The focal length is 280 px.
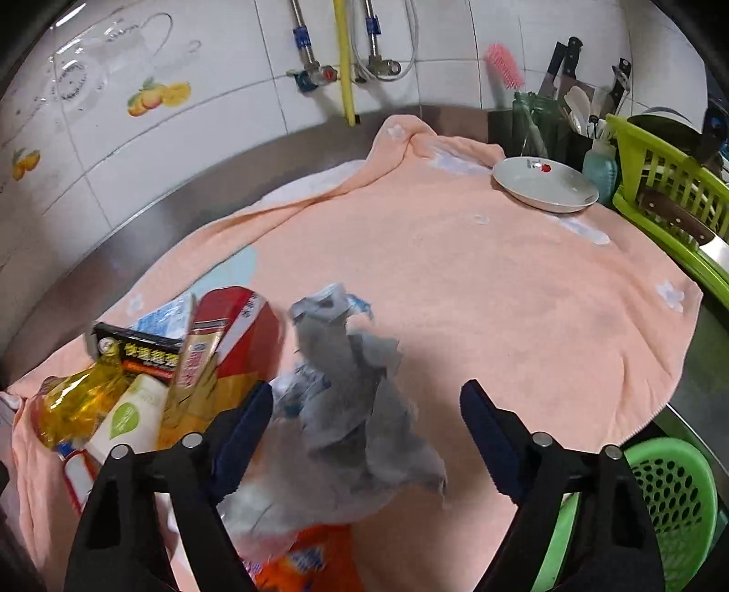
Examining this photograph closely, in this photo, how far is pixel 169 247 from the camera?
0.349 m

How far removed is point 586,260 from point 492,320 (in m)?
0.159

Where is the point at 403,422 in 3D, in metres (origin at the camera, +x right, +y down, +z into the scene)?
(0.017, 0.050, 0.115)

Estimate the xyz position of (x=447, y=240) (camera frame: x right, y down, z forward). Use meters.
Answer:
(0.095, -0.078, 0.300)

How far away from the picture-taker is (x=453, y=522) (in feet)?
0.407

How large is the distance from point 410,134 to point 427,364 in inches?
18.65

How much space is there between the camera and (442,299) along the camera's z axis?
0.242 meters

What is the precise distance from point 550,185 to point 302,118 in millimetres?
432

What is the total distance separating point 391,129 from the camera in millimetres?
445

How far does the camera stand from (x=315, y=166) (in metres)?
0.433

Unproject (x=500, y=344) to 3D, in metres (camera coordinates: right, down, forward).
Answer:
(0.108, 0.027, 0.201)

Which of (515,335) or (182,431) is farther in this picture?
(515,335)

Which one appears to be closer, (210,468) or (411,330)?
(210,468)

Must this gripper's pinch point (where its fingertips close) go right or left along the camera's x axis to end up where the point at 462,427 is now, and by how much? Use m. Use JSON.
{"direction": "right", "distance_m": 0.064}

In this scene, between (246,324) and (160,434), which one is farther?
(246,324)

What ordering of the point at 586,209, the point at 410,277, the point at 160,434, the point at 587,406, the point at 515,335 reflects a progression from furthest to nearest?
1. the point at 586,209
2. the point at 410,277
3. the point at 515,335
4. the point at 587,406
5. the point at 160,434

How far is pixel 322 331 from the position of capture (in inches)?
4.53

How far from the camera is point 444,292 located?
24.8 cm

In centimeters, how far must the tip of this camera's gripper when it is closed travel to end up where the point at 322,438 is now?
3.8

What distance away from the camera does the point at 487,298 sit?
234 millimetres

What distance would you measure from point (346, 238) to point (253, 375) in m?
0.211

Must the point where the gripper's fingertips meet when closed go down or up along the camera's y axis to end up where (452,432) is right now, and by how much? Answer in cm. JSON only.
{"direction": "down", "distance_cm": 4.4}

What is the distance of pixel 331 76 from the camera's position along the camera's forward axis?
30.7 cm

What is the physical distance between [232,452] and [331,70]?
0.461 meters

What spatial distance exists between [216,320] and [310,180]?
305 mm

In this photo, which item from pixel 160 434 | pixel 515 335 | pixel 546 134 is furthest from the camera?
pixel 546 134

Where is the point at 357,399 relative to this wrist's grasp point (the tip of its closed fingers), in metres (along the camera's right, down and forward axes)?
(-0.004, 0.008, 0.005)
